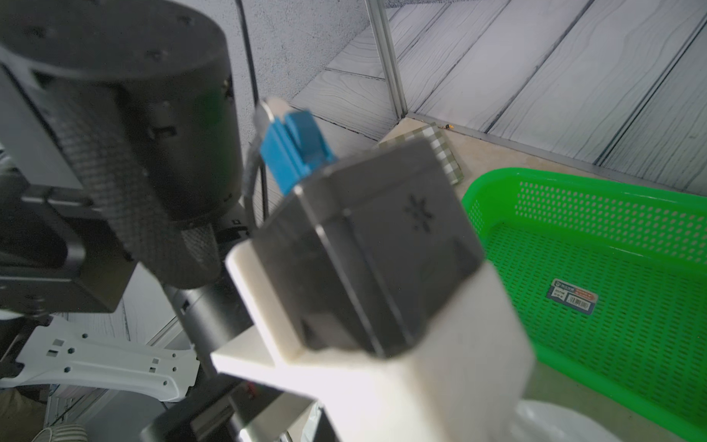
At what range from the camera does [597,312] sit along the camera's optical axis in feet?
1.191

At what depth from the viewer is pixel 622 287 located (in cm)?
36.8

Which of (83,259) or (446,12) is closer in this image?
(83,259)

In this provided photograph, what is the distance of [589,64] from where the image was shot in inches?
16.93

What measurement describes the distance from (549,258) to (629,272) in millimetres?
91

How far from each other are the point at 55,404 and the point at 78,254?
0.994m

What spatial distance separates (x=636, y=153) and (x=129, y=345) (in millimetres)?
825

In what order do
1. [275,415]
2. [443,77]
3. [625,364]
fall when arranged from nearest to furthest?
[275,415] < [625,364] < [443,77]

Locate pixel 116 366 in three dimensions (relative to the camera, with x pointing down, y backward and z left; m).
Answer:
(0.169, -0.306, 0.296)

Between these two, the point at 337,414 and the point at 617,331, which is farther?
the point at 617,331

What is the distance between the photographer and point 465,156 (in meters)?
0.612

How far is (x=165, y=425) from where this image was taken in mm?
75

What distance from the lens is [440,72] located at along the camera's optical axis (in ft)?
2.116

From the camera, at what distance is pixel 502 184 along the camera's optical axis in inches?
17.65

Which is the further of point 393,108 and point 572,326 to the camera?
point 393,108

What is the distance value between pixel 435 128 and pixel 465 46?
168mm

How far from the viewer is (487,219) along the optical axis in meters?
0.479

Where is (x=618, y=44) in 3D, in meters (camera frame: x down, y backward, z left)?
(-0.238, -0.394, -0.383)

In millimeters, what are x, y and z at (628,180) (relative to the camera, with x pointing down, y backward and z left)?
(-65, -457, -473)

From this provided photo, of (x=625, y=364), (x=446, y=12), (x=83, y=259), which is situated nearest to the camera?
(x=83, y=259)

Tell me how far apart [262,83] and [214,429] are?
2.052 feet

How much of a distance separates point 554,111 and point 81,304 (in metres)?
0.689

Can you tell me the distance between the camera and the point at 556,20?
0.429 meters
